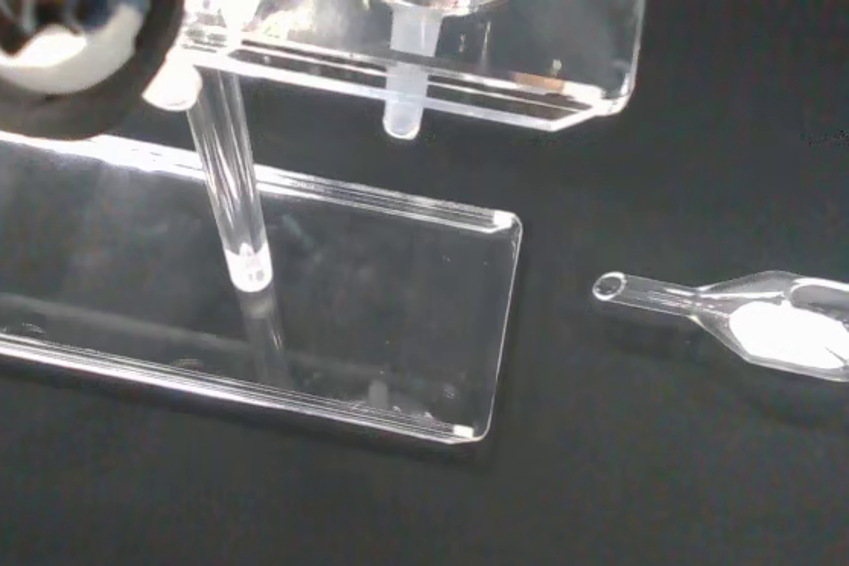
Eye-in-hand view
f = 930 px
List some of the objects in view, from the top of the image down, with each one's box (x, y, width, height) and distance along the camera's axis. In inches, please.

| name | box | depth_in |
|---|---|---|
| clear plastic tray | [178, 0, 467, 131] | 7.0 |
| translucent plastic tube | [383, 6, 61, 134] | 7.1 |
| translucent plastic tube | [187, 72, 85, 222] | 10.2 |
| clear glass flask | [593, 271, 256, 111] | 14.0 |

